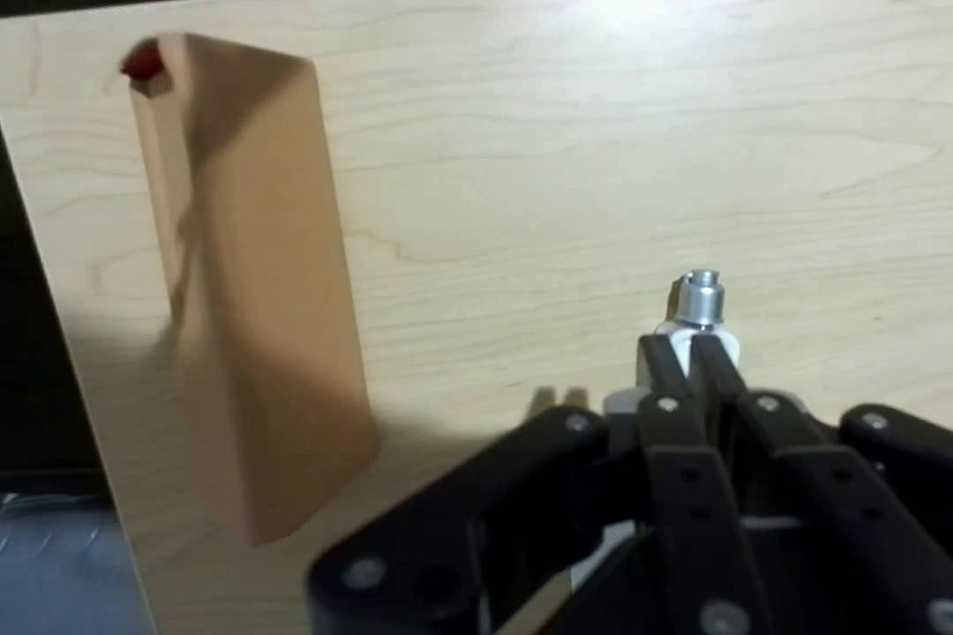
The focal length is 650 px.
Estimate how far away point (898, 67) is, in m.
0.262
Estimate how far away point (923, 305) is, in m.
0.285
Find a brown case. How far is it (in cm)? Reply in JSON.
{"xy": [225, 95], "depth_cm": 19.7}
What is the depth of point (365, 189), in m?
0.253
